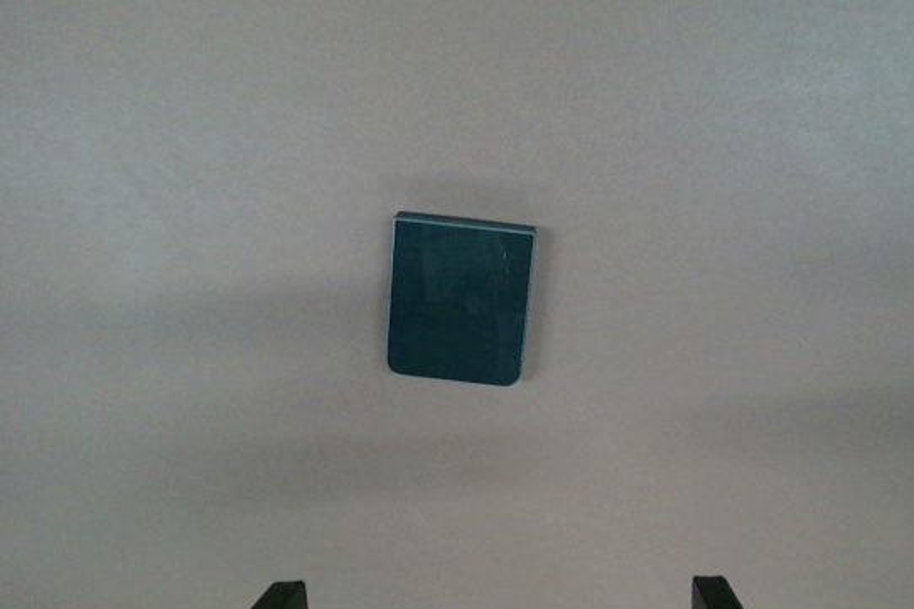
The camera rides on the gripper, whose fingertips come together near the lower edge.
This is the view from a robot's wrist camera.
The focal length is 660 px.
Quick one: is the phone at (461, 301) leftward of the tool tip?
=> yes
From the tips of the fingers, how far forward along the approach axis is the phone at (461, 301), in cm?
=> 18.2
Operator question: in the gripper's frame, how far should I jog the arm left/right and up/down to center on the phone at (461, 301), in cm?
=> left by 3.0; up by 6.6
